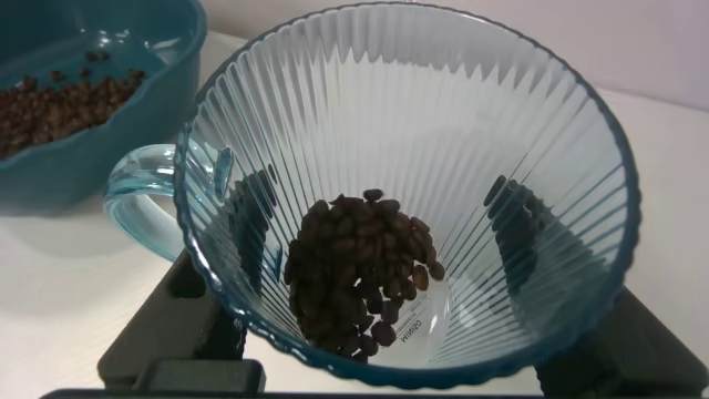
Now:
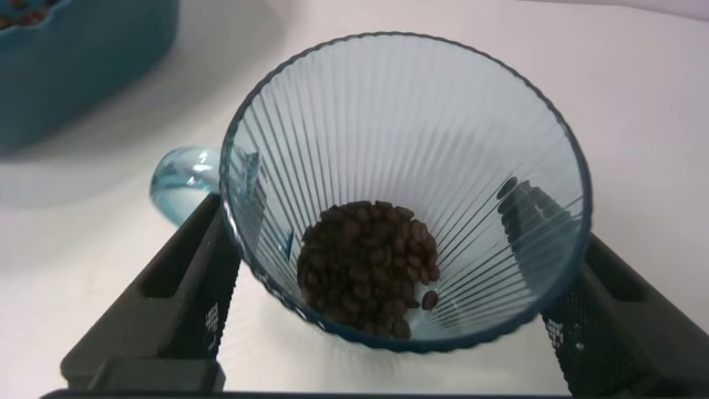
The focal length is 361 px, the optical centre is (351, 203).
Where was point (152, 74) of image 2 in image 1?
[173, 139]
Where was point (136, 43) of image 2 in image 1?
[165, 120]
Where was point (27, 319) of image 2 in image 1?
[81, 349]
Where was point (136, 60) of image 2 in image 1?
[163, 131]
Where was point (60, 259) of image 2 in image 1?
[104, 300]
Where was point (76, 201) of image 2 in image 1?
[115, 250]
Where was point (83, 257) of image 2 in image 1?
[123, 298]
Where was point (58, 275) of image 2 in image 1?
[103, 312]
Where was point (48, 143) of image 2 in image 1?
[89, 200]
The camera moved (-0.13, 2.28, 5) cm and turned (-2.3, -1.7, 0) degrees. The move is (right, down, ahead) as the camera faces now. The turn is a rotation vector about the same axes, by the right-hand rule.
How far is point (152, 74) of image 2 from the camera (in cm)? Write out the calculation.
In image 1: (173, 139)
Lens distortion: small
With the camera's turn undone = (173, 139) rotated by (2.3, 1.7, 0) degrees = (185, 125)
Disparity in y = 125 - 74 = 51 px
Pixels from centre = 125 - 203 = -78 px
Depth = (focal length * move down - pixels from centre * move ahead) / disparity = (361 * 2.28 - (-78) * 5) / 51 = (823.08 - (-390)) / 51 = 1213.08 / 51 = 23.8 cm
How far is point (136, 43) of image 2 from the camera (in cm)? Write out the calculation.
In image 1: (165, 120)
Lens distortion: small
With the camera's turn undone = (165, 120) rotated by (2.3, 1.7, 0) degrees = (177, 106)
Disparity in y = 106 - 43 = 63 px
Pixels from centre = 106 - 203 = -97 px
Depth = (focal length * move down - pixels from centre * move ahead) / disparity = (361 * 2.28 - (-97) * 5) / 63 = (823.08 - (-485)) / 63 = 1308.08 / 63 = 20.8 cm
